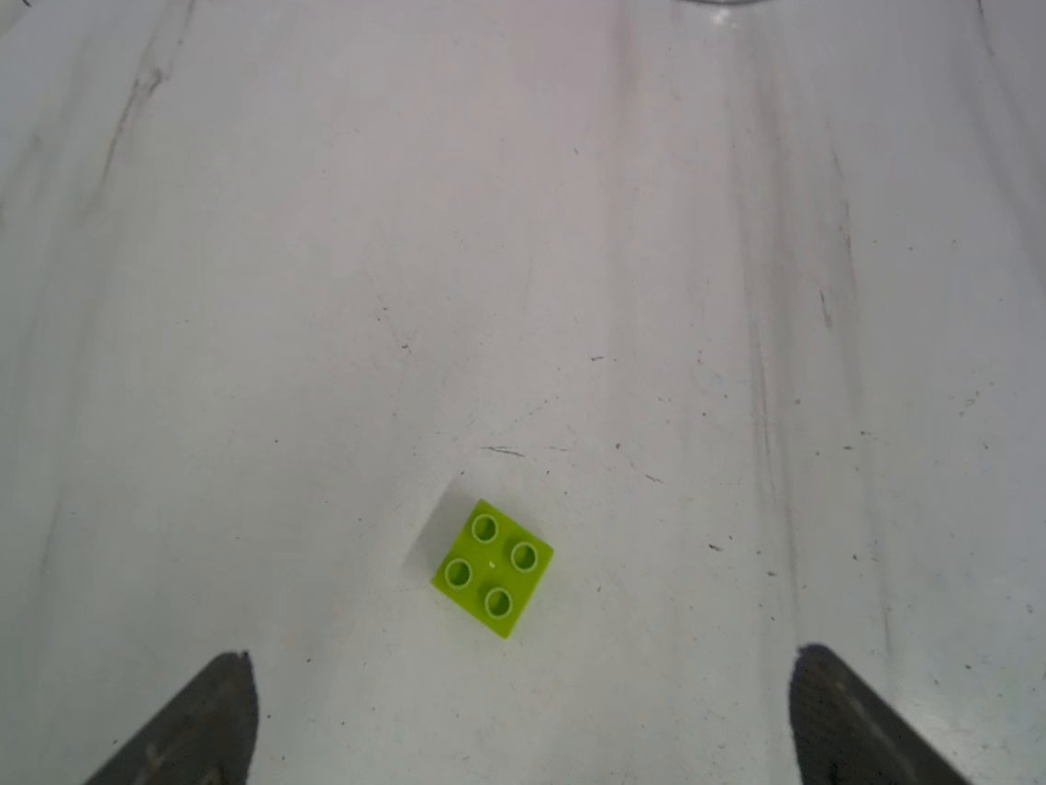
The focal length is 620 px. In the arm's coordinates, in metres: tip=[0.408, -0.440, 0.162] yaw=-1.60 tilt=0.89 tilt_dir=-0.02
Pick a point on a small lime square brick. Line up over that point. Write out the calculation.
Small lime square brick: pixel (493, 566)
Going straight down, the gripper lands at: (513, 643)
Gap right in the picture ~ -0.007 m
Gap up in the picture ~ 0.022 m
Picture right, in the arm's axes = (cos(yaw), sin(yaw)) = (cos(-1.60), sin(-1.60)) = (-0.029, -1.000)
Picture up, in the arm's axes = (-sin(yaw), cos(yaw)) = (1.000, -0.029)
Move = gap right * picture right + gap up * picture up = -0.007 * (-0.029, -1.000) + 0.022 * (1.000, -0.029) = (0.022, 0.006) m
Goal = tip + move = (0.408, -0.440) + (0.022, 0.006) = (0.430, -0.434) m
Distance to move = sqrt(0.022**2 + 0.006**2) = 0.023 m
Lined up already (within 0.02 m)? 0.023 >= 0.02, so no
